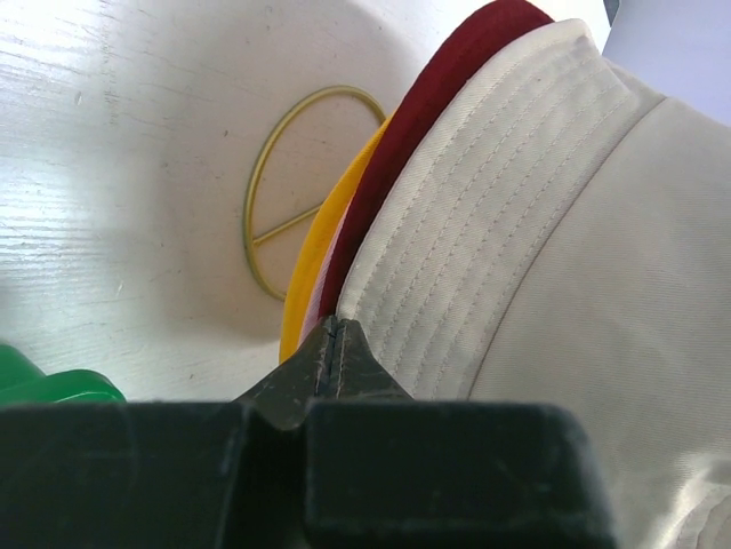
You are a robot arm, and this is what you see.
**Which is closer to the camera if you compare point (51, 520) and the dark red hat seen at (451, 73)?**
point (51, 520)

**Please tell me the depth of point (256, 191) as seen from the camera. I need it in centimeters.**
24.8 centimeters

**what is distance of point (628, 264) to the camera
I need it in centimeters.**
13.3 centimeters

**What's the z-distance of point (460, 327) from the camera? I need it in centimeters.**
14.2 centimeters

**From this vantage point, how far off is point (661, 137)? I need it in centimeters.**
14.5 centimeters

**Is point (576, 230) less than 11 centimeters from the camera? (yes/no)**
no

